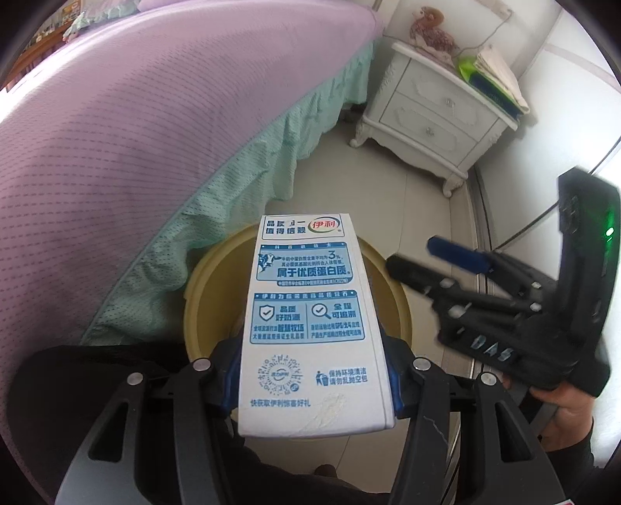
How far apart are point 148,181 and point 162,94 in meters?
0.06

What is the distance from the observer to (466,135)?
0.63 meters

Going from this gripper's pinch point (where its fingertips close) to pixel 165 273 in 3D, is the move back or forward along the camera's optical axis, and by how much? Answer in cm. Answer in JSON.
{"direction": "forward", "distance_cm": 8.0}

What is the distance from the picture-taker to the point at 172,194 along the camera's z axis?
0.17 metres

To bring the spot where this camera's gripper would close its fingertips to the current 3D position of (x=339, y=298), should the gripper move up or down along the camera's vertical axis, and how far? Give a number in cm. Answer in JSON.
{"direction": "up", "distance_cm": 1.9}

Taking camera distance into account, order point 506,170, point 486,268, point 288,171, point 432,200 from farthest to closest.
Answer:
point 432,200 > point 506,170 > point 288,171 > point 486,268

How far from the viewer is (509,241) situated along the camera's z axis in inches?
20.12

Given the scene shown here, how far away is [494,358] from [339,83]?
63.7 cm

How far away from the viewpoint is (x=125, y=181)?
10.7 centimetres

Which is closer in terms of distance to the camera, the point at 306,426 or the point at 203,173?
the point at 306,426

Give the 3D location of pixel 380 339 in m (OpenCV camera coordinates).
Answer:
(0.025, 0.030, 0.082)

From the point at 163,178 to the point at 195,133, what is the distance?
1.74 inches

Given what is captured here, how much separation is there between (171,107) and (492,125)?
90.6 centimetres

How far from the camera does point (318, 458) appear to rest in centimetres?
40.5

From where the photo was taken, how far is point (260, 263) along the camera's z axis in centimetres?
10.7

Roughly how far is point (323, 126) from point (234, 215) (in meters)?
0.39

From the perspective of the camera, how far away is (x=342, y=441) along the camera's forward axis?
0.43 metres

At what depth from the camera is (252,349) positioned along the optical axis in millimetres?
79

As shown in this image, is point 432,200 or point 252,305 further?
point 432,200

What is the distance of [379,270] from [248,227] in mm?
189

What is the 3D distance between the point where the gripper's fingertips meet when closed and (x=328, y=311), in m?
0.04

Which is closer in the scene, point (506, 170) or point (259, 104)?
point (259, 104)

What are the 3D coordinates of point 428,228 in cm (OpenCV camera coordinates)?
(41.0, -10.8, 76.5)

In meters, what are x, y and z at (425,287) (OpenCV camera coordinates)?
(0.066, 0.016, 0.126)

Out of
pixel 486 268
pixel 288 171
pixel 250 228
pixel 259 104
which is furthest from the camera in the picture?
pixel 288 171

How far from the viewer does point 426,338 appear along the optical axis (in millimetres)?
587

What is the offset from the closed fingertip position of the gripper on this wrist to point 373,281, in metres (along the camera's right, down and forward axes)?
(0.093, -0.001, 0.218)
